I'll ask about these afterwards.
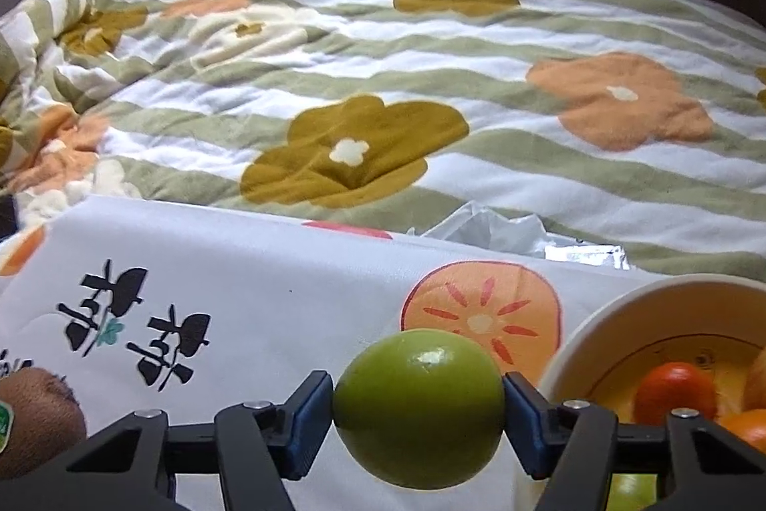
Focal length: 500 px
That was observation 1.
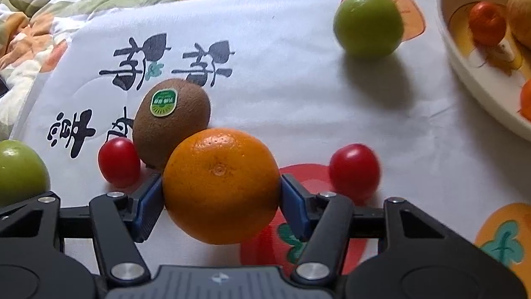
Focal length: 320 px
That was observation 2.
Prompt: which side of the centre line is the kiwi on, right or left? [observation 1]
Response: left

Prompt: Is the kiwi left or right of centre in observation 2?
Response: left

